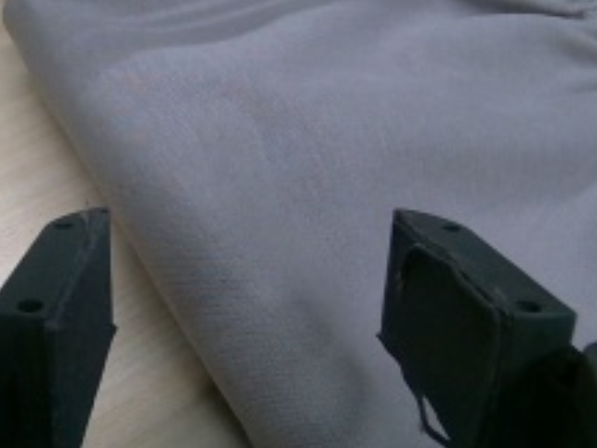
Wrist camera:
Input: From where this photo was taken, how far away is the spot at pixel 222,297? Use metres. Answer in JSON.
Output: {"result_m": 0.121}
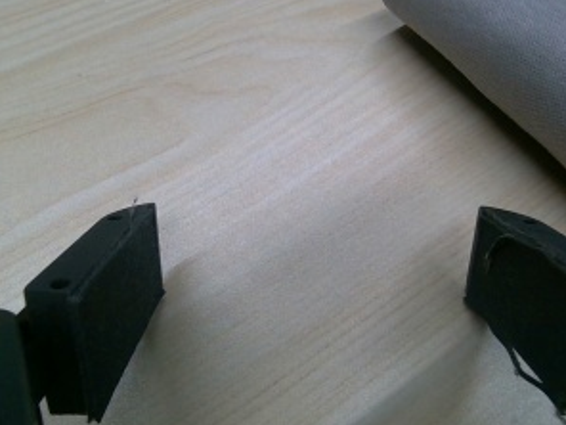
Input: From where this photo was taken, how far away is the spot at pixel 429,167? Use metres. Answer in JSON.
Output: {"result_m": 0.121}
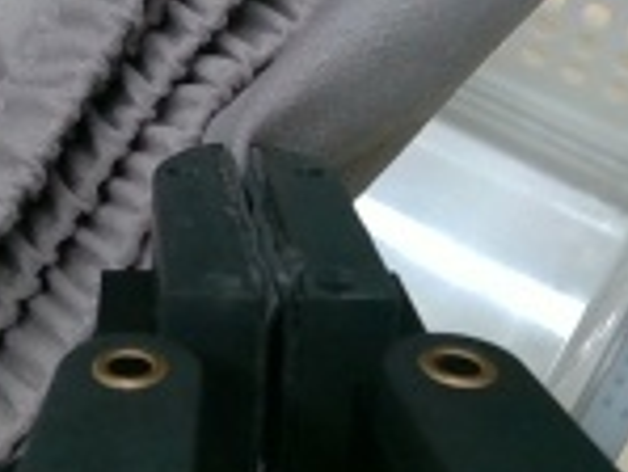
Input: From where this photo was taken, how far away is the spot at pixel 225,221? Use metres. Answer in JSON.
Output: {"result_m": 0.092}
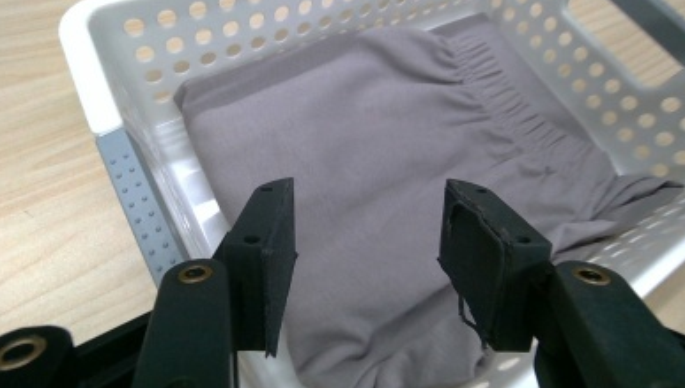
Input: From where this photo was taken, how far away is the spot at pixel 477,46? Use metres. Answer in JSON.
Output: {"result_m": 0.291}
